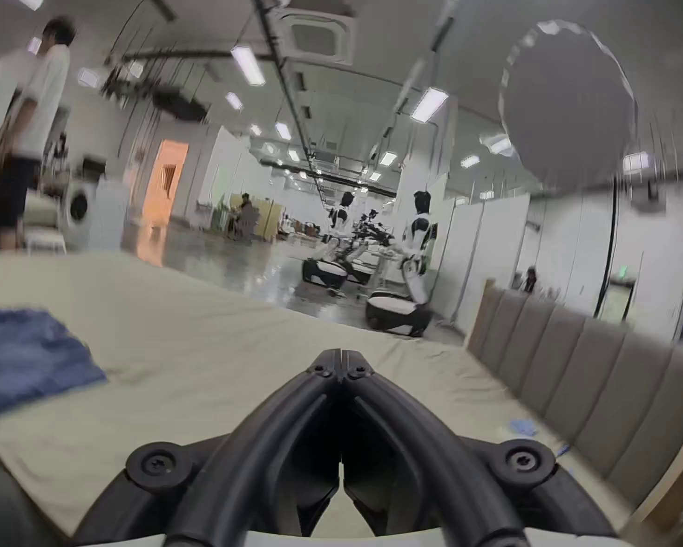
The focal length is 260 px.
Question: what depth is point (477, 122) at
Answer in a sentence.
Answer: The depth is 6.10 metres.

Question: what depth is point (531, 287) at
Answer in a sentence.
Answer: The depth is 4.23 metres.

Question: what depth is point (518, 91) at
Answer in a sentence.
Answer: The depth is 0.97 metres.

Question: what depth is point (333, 287) at
Answer in a sentence.
Answer: The depth is 4.19 metres.

Question: what depth is point (402, 319) at
Answer in a sentence.
Answer: The depth is 2.69 metres.

